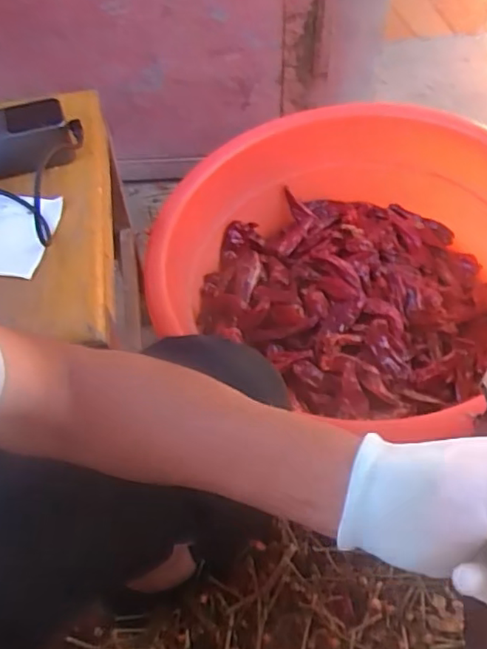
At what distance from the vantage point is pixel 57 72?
99.8 centimetres

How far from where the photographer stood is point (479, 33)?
136.0 cm

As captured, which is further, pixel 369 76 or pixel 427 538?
pixel 369 76

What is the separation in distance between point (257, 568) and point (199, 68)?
792mm

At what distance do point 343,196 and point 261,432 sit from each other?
77.1 centimetres

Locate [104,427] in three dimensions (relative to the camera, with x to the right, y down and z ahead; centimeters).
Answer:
(-8.6, 6.4, 36.9)

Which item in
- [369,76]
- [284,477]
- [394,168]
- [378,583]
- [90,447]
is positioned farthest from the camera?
[369,76]

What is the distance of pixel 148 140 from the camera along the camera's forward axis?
111.0 centimetres

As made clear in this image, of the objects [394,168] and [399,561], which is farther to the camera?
[394,168]

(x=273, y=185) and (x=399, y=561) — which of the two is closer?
(x=399, y=561)

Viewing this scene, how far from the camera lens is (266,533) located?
2.488 ft

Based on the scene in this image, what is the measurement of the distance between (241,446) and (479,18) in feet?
4.580

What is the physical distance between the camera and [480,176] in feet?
3.054

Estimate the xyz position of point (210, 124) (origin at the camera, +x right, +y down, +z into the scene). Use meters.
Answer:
(-0.062, -0.371, 1.092)

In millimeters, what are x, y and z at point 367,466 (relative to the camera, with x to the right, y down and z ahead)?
(62, 71, 297)

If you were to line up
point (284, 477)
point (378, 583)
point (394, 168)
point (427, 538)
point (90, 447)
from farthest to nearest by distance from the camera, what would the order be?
1. point (394, 168)
2. point (378, 583)
3. point (90, 447)
4. point (284, 477)
5. point (427, 538)

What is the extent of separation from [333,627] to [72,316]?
1.442 ft

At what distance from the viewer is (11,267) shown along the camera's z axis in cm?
53.4

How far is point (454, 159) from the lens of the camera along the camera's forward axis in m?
0.931

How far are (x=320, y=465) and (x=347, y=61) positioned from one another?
3.061 ft

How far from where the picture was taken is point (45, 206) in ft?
1.928

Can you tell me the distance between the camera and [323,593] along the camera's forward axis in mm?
676

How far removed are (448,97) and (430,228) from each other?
437 mm
